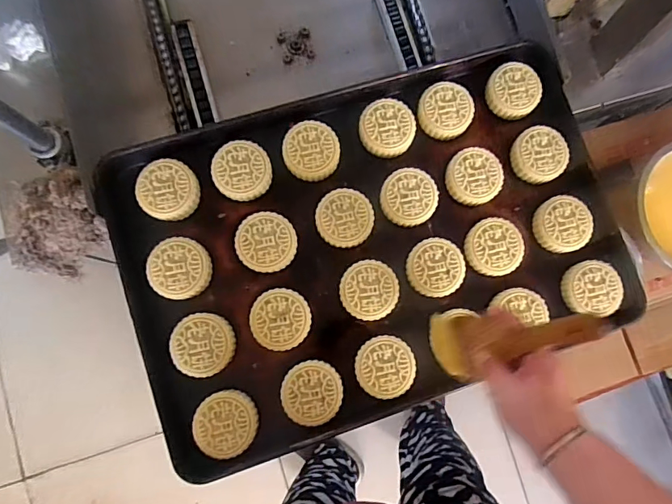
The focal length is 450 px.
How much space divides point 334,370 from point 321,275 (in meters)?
0.12

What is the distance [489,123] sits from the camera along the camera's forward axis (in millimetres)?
600

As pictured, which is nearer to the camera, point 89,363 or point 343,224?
point 343,224

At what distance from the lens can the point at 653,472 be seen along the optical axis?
3.912 feet

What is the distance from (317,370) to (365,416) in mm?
78

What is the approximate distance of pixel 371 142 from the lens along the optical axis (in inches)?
22.47

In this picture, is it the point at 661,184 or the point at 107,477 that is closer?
the point at 661,184

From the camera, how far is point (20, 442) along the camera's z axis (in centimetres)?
116.5

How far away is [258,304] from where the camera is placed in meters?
0.53

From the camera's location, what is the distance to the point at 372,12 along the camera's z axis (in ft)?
2.13

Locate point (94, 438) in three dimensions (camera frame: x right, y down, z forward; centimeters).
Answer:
(-60.2, 46.8, 118.1)

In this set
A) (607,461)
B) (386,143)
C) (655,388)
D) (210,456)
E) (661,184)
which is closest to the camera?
(607,461)

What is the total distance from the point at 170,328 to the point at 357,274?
0.745 ft

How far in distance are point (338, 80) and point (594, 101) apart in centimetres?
38.3

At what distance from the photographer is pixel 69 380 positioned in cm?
118.6

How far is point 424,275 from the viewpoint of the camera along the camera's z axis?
21.34 inches

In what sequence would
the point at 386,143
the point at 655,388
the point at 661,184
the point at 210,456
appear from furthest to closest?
the point at 655,388 → the point at 661,184 → the point at 386,143 → the point at 210,456

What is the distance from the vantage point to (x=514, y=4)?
0.63m

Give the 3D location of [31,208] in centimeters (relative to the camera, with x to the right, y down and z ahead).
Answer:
(-36.0, -5.1, 56.8)

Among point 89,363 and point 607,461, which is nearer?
point 607,461

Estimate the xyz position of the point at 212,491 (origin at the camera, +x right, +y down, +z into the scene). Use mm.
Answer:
(-310, 607, 1165)

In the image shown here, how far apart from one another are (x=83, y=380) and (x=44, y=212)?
772mm

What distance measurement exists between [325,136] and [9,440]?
3.764 ft
